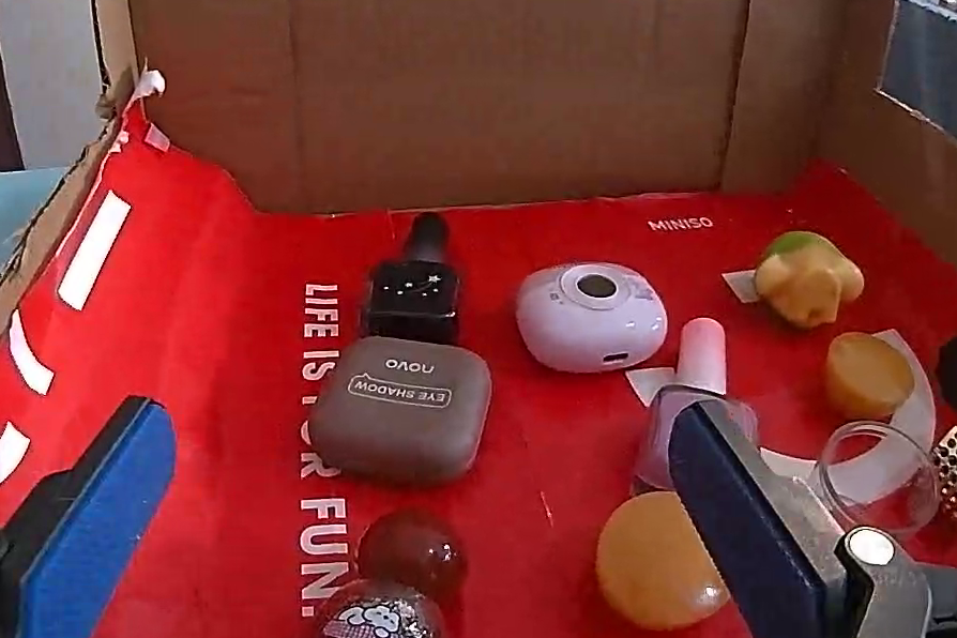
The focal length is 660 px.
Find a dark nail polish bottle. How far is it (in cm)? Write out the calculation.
Pixel: (414, 291)
Opposite edges: (372, 271), (458, 280)
Apparent size = √((458 - 372)² + (280 - 271)²) = 86 px
Real size ≈ 3.1 cm
Depth = focal length × real size / apparent size = 660 × 3.1 / 86 = 23.8 cm
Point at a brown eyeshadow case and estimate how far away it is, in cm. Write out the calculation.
Pixel: (403, 408)
Opposite edges: (320, 393), (482, 426)
Apparent size = √((482 - 320)² + (426 - 393)²) = 165 px
Real size ≈ 4.7 cm
Depth = focal length × real size / apparent size = 660 × 4.7 / 165 = 18.8 cm
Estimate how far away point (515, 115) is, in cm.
29.5
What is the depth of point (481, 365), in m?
0.198
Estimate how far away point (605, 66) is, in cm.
28.6
